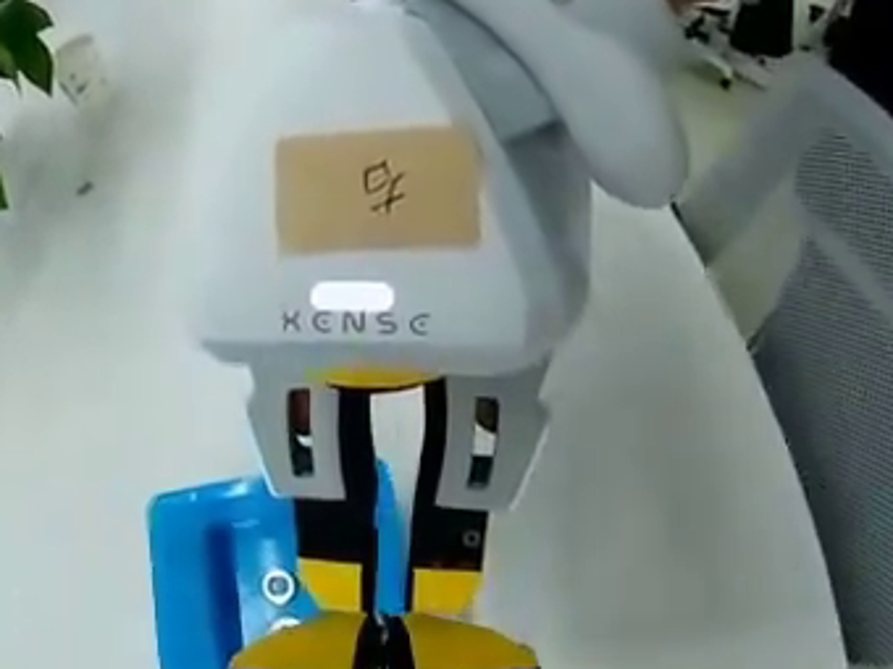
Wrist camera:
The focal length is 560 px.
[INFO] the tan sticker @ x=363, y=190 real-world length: 2.6cm
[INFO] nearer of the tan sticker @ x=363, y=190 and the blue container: the tan sticker
